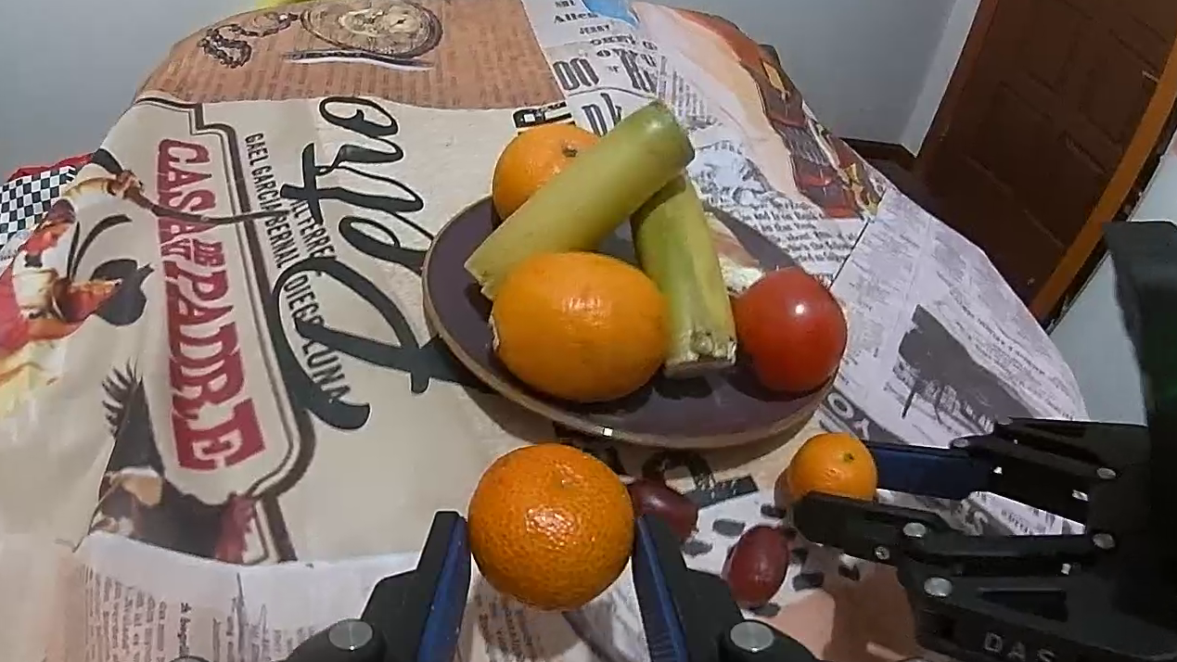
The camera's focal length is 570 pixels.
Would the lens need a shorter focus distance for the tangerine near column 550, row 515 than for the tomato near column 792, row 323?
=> yes
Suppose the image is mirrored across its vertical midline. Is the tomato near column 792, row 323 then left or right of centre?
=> left
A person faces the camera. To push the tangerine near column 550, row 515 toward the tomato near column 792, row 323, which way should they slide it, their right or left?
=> left
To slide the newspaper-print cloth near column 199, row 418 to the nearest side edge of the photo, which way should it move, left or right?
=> left
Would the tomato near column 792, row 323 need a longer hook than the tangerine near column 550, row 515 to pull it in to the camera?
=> yes
